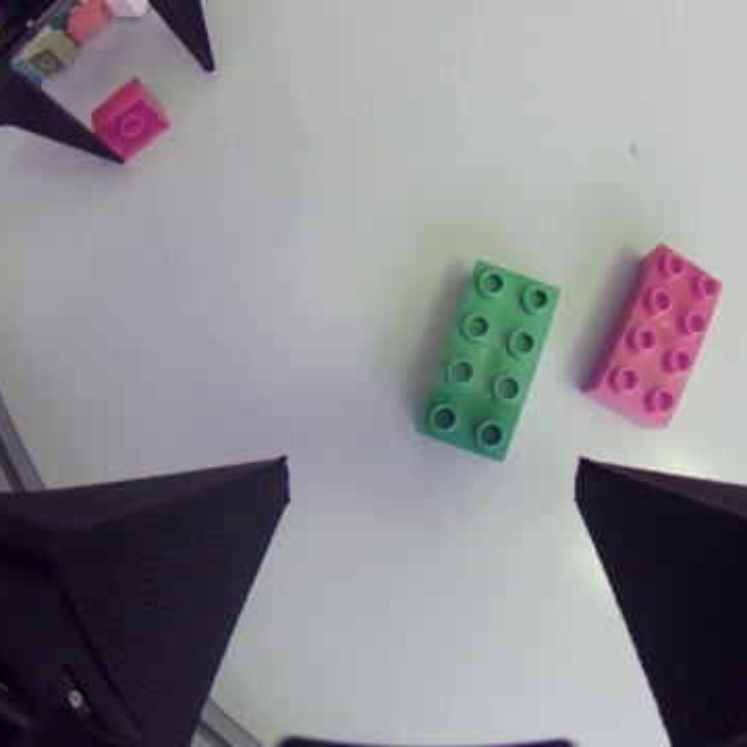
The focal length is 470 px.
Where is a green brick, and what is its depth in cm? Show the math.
Location: (509, 301)
Endpoints: (458, 447), (520, 275)
Span in pixels = sqrt((520 - 458)^2 + (447 - 275)^2) = 183 px
Physical span ≈ 6.3 cm
Distance = focal length * physical span / span in pixels = 470 * 6.3 / 183 = 16.2 cm
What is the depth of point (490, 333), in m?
0.157
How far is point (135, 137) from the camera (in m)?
0.183
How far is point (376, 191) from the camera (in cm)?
18.8
